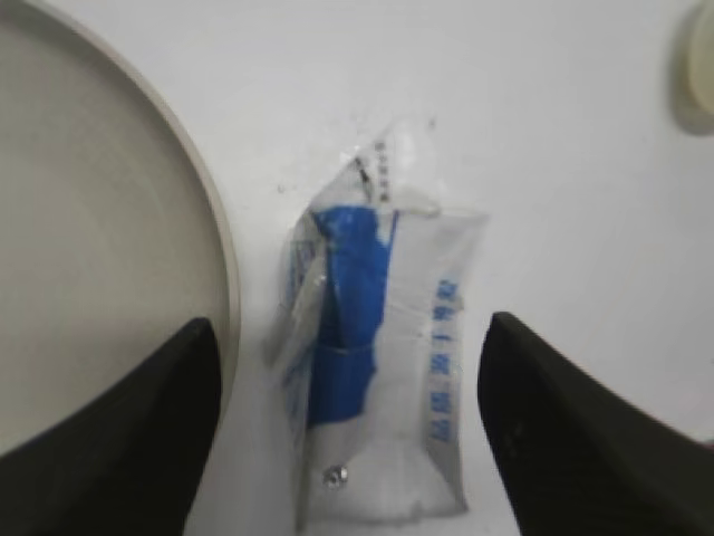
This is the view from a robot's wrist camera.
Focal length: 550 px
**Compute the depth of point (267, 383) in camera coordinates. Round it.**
around 18 centimetres

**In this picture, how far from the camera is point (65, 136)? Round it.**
around 18 centimetres

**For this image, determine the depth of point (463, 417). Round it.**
around 19 centimetres

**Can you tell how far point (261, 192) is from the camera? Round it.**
around 19 centimetres

